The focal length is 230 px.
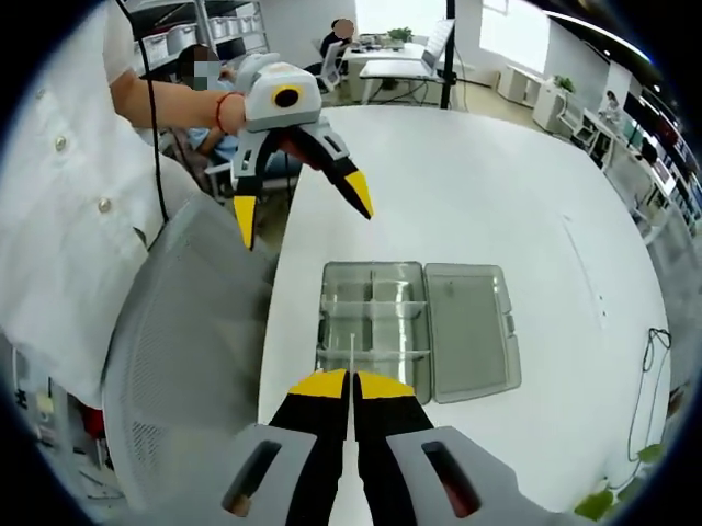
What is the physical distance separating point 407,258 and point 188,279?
0.941ft

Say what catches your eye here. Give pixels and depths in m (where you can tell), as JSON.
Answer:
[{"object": "box", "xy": [380, 273], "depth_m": 0.282}, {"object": "divider", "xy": [352, 354]}]

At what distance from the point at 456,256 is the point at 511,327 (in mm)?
131

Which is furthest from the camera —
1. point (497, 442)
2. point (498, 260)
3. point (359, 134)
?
point (359, 134)

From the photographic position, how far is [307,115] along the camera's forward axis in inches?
7.69

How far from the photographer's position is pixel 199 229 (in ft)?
0.742

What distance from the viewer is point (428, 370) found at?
0.212 m

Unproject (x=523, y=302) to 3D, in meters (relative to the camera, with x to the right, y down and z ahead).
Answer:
(0.251, 0.051, 0.269)

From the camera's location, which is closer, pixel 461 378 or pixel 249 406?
pixel 461 378

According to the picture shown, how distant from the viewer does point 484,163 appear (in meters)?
0.432

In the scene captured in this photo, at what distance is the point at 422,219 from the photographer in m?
0.354

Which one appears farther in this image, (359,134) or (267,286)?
(359,134)

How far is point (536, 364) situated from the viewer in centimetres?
22.2

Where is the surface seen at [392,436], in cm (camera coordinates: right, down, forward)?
(1.2, 5.1, 5.6)

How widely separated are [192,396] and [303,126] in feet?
1.041

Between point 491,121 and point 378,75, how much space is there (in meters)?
0.410

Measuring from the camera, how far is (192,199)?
0.213m

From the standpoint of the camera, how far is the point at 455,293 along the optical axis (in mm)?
261
